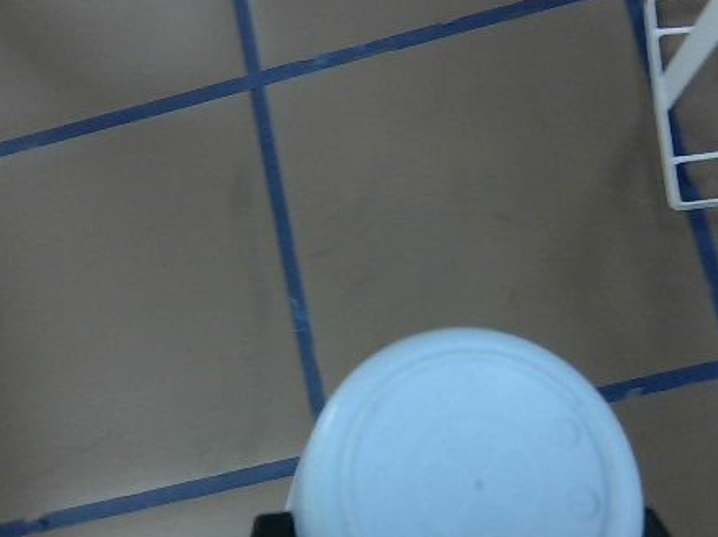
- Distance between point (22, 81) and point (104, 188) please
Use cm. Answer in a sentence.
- Between point (22, 81) and point (104, 188), the distance is 9.6 cm.
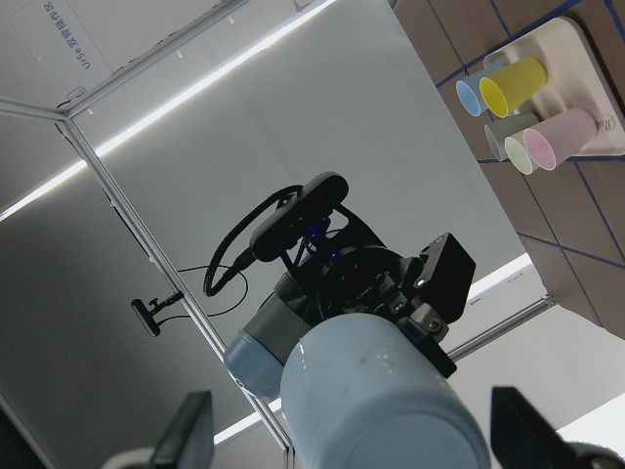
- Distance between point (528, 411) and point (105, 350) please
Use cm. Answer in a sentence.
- Between point (528, 411) and point (105, 350), the distance is 284.7 cm.
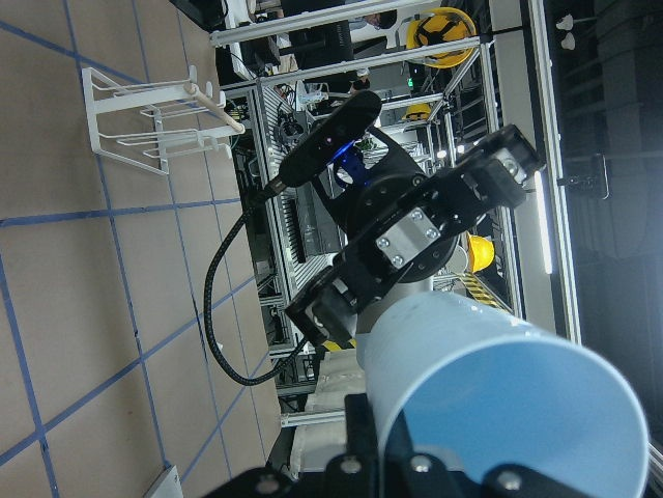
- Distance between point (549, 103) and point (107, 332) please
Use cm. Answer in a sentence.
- Between point (549, 103) and point (107, 332), the distance is 124.1 cm.
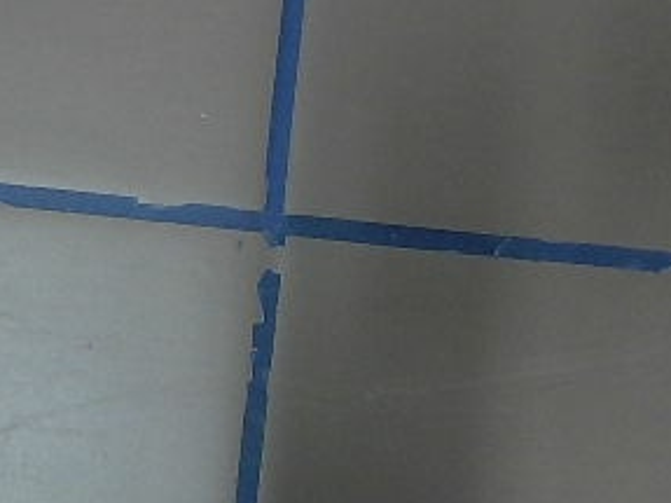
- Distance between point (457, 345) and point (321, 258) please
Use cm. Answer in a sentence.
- Between point (457, 345) and point (321, 258), the distance is 7.4 cm.
